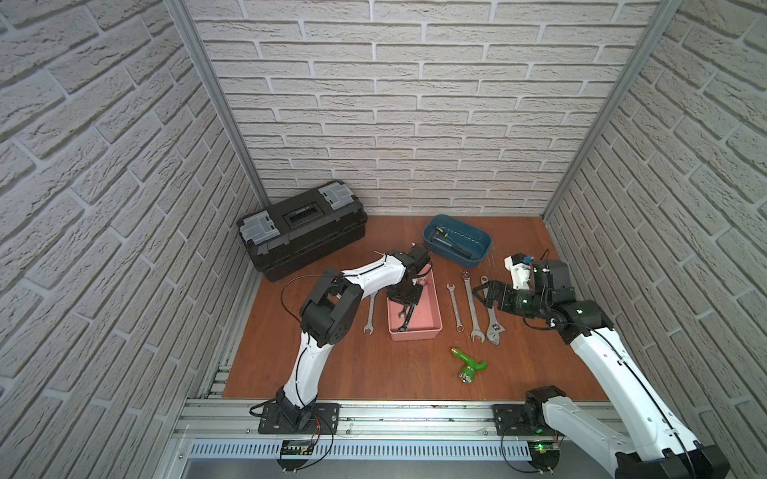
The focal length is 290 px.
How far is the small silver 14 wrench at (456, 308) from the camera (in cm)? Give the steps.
Endpoints: (450, 285), (461, 331)
Actual size ~ 16.2 cm
Apparent size = sqrt((461 - 450)**2 + (331 - 285)**2) = 47 px
Depth = focal length * actual size / apparent size = 290 * 16.2 / 47 = 100.0 cm
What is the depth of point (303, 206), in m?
1.007
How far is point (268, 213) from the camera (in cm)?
98.6
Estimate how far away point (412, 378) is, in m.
0.824
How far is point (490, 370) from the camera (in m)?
0.842
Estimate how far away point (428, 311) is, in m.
0.949
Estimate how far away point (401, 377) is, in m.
0.831
